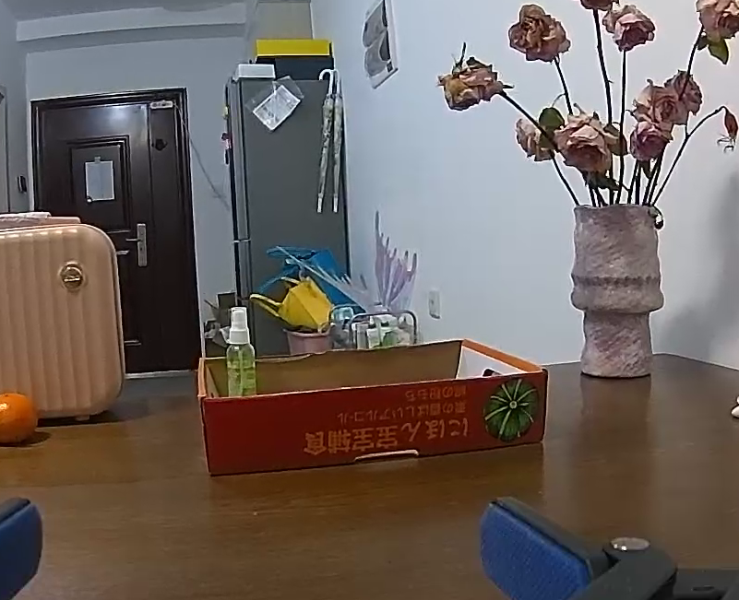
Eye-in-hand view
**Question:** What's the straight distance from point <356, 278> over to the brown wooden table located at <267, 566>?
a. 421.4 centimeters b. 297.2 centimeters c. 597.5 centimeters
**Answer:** b.

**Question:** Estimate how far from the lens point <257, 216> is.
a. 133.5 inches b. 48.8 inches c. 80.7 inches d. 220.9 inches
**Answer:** a.

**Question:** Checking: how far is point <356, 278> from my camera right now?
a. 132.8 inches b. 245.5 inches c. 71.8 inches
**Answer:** a.

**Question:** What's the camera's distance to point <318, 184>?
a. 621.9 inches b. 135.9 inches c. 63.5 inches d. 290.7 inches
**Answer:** b.

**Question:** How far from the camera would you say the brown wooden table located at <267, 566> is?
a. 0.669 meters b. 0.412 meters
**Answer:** b.

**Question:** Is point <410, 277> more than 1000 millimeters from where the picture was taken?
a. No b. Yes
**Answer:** b.

